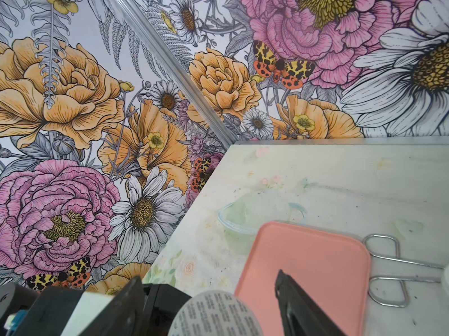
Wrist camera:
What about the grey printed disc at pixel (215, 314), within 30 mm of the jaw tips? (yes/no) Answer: yes
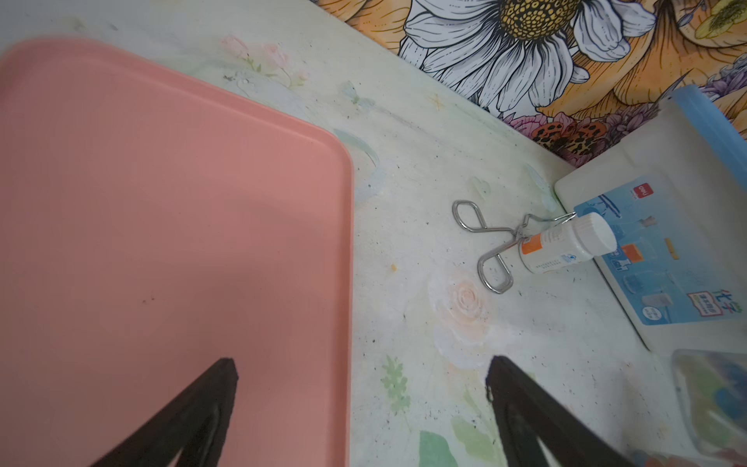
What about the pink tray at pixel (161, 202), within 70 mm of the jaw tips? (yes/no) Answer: no
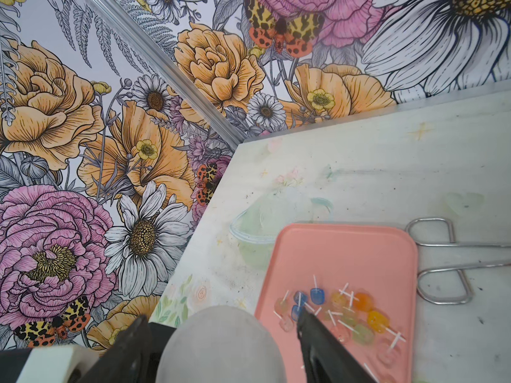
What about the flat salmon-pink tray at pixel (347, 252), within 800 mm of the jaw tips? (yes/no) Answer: yes
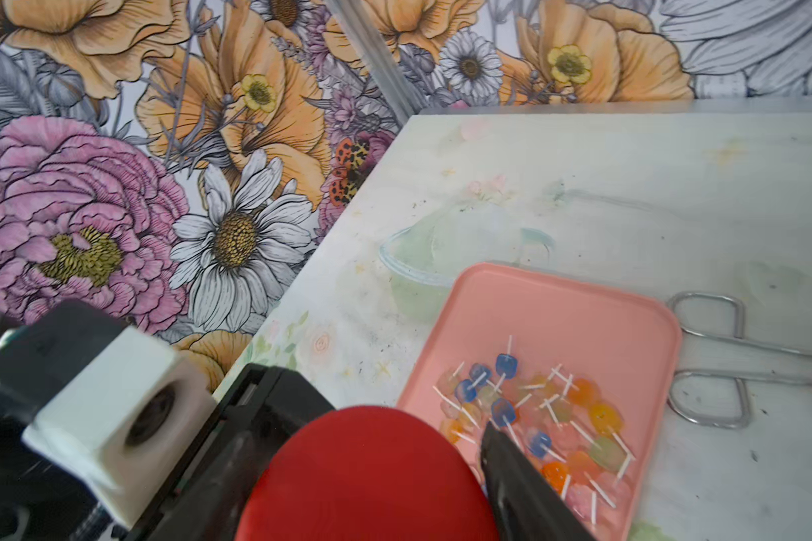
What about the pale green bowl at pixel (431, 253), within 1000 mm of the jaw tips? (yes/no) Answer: yes
